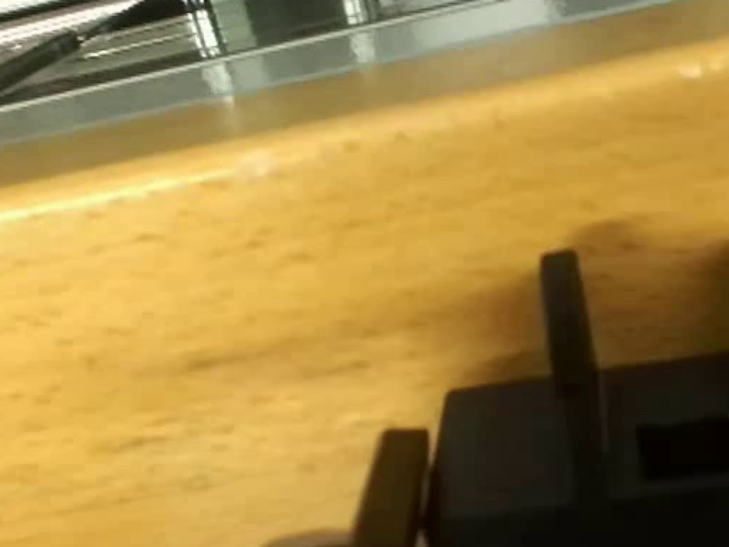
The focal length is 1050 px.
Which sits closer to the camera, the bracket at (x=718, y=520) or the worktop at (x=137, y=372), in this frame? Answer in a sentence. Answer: Of the worktop at (x=137, y=372) and the bracket at (x=718, y=520), the one nearer the lens is the bracket.
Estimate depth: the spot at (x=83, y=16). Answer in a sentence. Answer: The distance from the camera to the spot at (x=83, y=16) comes out to 409 mm.
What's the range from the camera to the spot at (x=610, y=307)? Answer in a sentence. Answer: In camera coordinates, the spot at (x=610, y=307) has a depth of 159 mm.
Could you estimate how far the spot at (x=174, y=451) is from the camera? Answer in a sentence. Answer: The spot at (x=174, y=451) lies at roughly 183 mm from the camera.
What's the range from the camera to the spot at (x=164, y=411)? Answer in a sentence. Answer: From the look of it, the spot at (x=164, y=411) is 180 mm from the camera.
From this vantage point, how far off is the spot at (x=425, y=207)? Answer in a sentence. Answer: The estimated depth of the spot at (x=425, y=207) from the camera is 157 mm.
